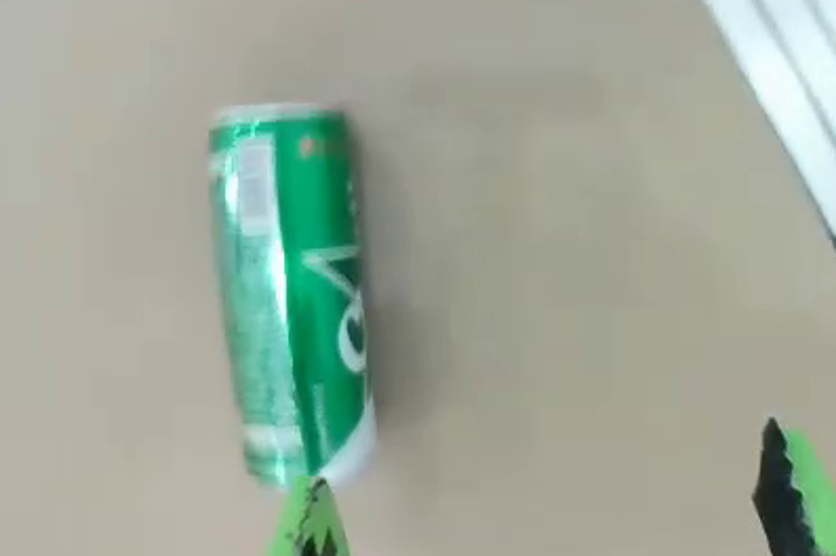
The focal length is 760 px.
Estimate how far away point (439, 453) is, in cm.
31.2
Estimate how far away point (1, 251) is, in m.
0.30
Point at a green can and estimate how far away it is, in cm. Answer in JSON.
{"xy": [281, 159], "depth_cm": 24.6}
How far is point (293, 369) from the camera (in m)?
0.26
